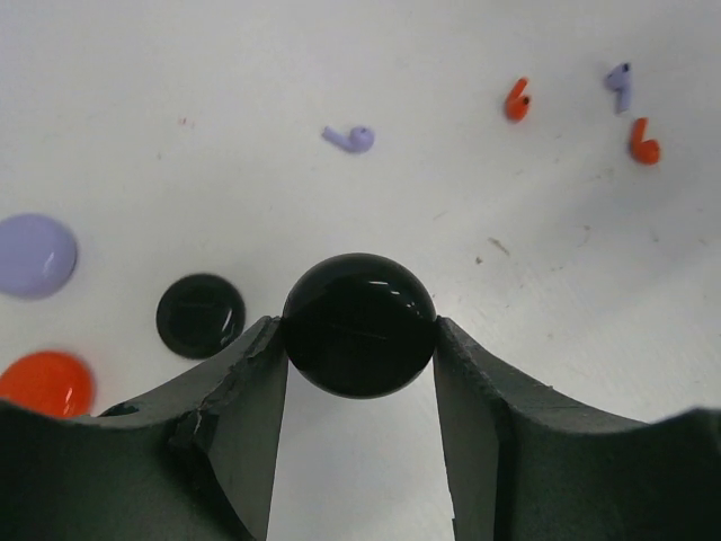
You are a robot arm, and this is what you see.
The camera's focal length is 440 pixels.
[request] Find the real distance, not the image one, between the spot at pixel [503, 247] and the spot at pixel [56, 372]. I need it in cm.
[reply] 26.2 centimeters
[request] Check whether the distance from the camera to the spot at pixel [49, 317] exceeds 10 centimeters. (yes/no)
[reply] yes
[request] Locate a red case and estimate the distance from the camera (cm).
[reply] [45, 382], 23.3 centimeters
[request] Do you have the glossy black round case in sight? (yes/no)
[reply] yes
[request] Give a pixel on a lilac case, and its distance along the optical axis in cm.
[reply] [34, 255], 24.7 centimeters
